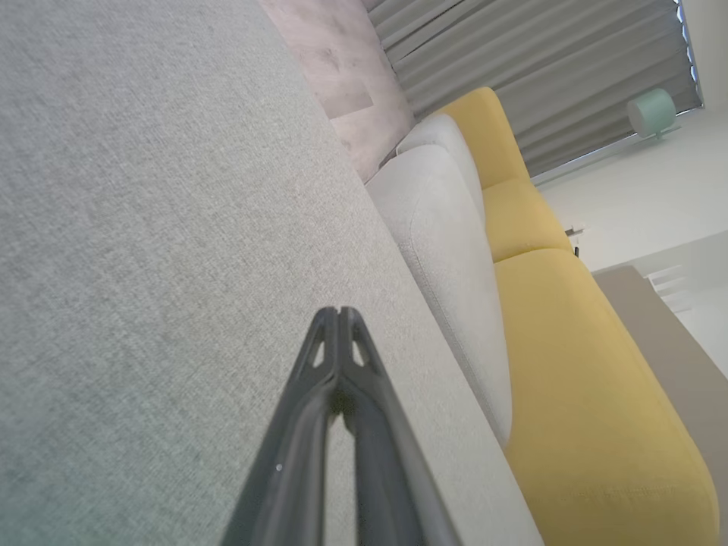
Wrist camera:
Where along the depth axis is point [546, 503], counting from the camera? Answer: 74.7 centimeters
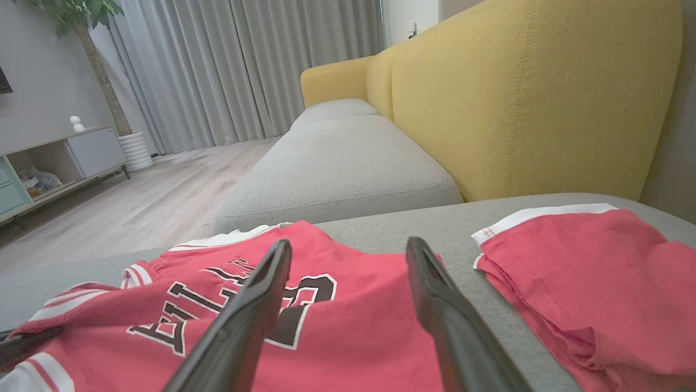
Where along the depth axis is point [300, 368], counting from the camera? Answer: 18.0 centimeters
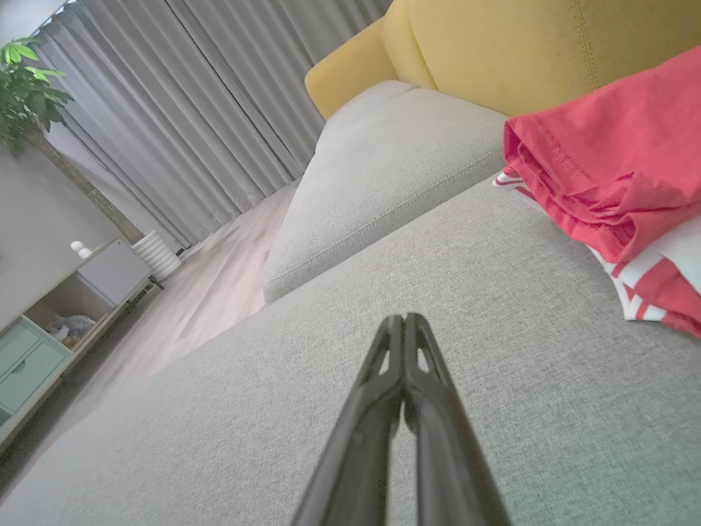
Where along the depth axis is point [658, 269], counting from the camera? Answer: 14.5 centimeters
